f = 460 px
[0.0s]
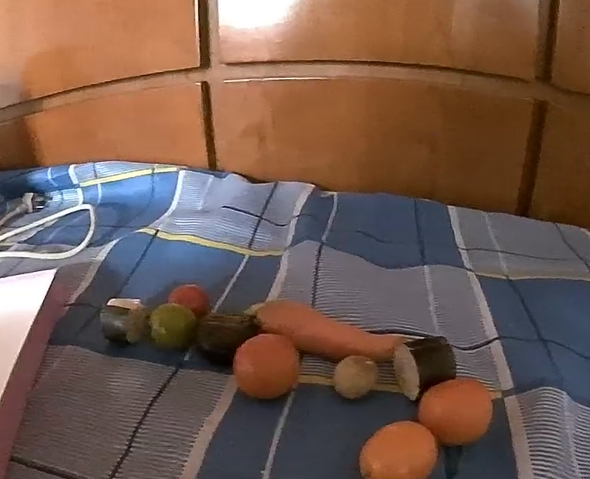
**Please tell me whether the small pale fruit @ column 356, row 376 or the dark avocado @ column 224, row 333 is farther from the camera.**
the dark avocado

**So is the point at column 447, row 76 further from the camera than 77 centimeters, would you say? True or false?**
false

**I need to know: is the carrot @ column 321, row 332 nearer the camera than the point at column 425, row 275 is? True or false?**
true

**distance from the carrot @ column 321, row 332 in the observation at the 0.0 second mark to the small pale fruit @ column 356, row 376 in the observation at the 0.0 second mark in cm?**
about 4.7 centimeters

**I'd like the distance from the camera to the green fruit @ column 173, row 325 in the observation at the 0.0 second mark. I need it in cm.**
about 29.5 centimeters

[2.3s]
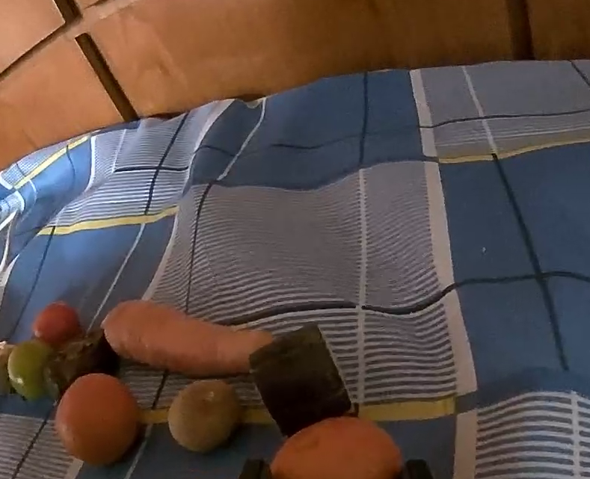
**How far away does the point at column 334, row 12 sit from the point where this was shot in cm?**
about 36.7 centimeters

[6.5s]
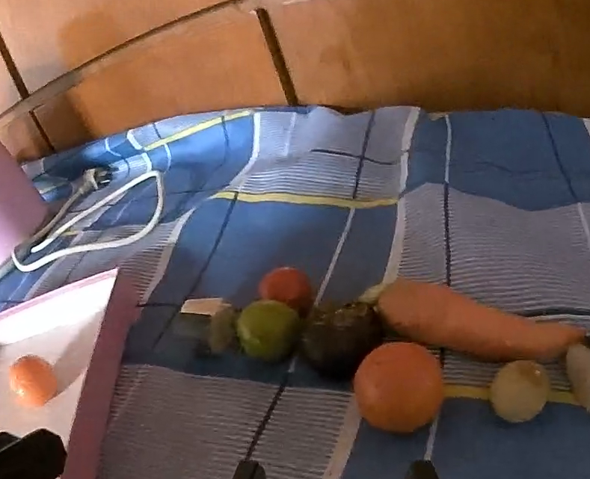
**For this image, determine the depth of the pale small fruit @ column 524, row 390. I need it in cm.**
about 16.2 centimeters

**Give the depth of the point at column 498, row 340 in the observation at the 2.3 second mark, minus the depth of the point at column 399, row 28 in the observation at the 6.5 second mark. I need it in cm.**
-26.0 centimeters

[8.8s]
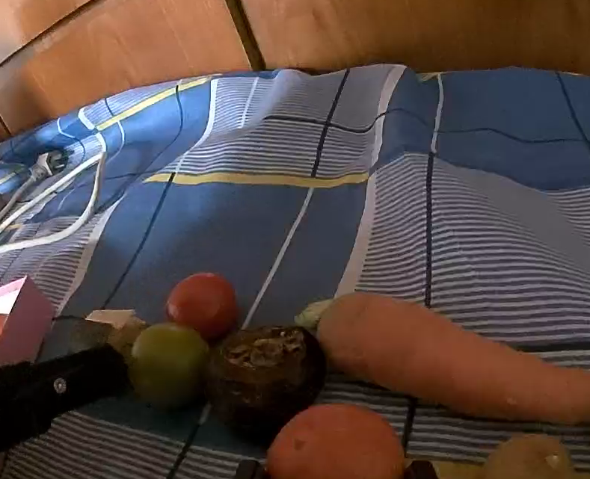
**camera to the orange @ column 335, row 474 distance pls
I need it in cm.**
about 9.8 centimeters

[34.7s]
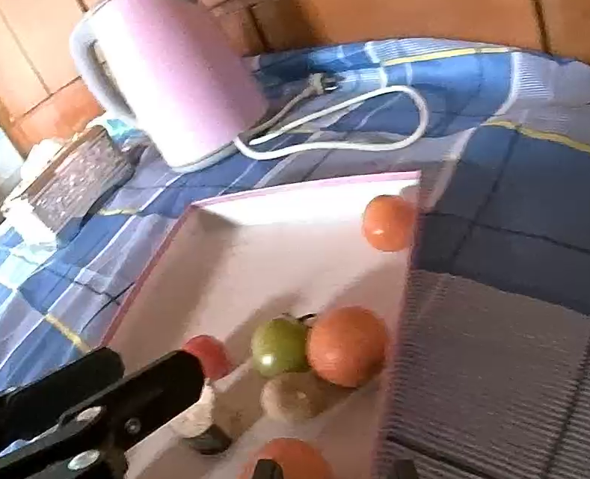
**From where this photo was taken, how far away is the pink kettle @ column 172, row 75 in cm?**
about 47.1 centimeters

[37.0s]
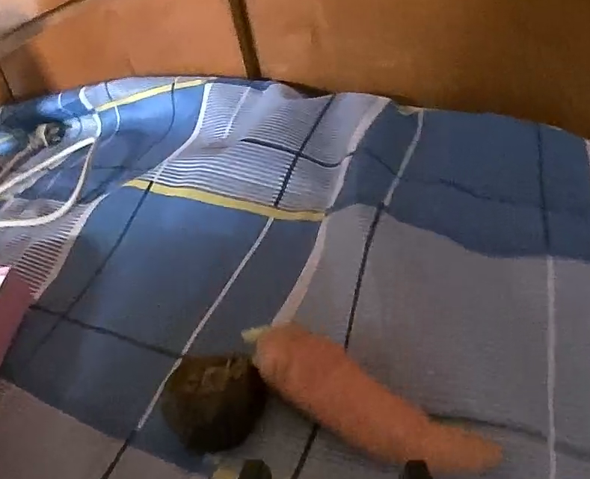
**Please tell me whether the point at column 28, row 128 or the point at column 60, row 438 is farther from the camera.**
the point at column 28, row 128

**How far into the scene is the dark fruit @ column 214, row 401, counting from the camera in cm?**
about 16.5 centimeters

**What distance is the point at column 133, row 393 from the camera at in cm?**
about 19.9 centimeters

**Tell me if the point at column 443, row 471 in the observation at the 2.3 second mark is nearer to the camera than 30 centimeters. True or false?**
true

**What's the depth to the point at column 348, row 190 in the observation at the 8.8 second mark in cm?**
about 24.6 centimeters

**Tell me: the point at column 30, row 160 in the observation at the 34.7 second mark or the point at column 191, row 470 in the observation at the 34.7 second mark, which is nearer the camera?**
the point at column 191, row 470 in the observation at the 34.7 second mark

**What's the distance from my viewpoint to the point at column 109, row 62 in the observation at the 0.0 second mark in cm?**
about 54.1 centimeters

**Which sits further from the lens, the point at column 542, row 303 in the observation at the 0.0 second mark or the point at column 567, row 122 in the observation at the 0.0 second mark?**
the point at column 567, row 122 in the observation at the 0.0 second mark

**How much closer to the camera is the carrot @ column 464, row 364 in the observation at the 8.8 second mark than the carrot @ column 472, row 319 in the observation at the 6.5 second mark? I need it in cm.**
7.5 centimeters

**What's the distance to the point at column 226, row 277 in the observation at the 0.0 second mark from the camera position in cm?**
about 39.4 centimeters

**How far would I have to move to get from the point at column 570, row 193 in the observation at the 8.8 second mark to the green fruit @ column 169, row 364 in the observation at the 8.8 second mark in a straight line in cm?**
about 19.4 centimeters

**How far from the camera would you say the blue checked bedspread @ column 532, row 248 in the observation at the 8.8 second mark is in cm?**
about 17.0 centimeters

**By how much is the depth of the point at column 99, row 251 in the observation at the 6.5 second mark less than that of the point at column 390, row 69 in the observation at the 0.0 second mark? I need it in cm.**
8.8 centimeters

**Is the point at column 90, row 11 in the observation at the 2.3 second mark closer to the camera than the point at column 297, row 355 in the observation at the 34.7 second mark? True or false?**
false

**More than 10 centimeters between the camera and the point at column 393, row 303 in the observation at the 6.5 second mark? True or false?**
true

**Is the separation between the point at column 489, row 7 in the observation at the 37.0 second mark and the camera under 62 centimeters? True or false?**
true

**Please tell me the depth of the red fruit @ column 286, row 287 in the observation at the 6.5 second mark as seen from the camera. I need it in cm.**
about 25.5 centimeters

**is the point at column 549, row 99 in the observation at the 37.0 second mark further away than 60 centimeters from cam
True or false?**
false

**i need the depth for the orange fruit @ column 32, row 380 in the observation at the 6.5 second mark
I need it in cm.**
about 25.5 centimeters

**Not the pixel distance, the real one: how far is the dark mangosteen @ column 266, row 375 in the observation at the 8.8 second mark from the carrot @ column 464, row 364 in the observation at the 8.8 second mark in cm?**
about 6.3 centimeters

